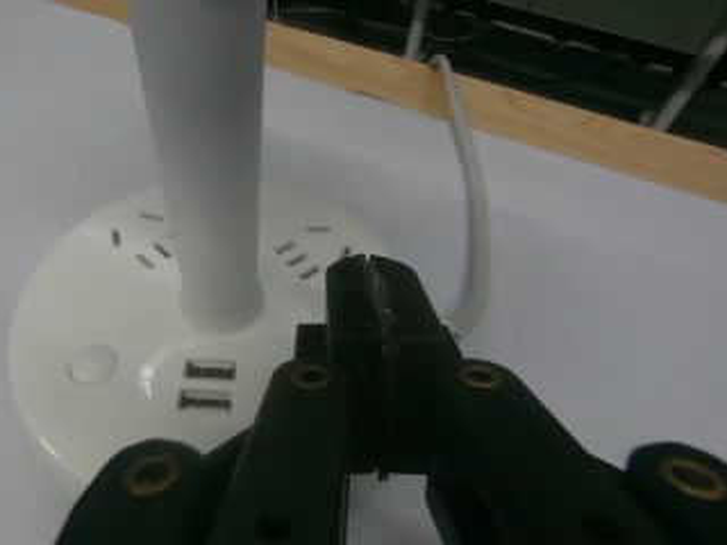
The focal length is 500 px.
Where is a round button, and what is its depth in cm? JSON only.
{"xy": [89, 366], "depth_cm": 12.8}
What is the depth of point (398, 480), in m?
0.14
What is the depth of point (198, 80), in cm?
8.5
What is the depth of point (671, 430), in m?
0.17
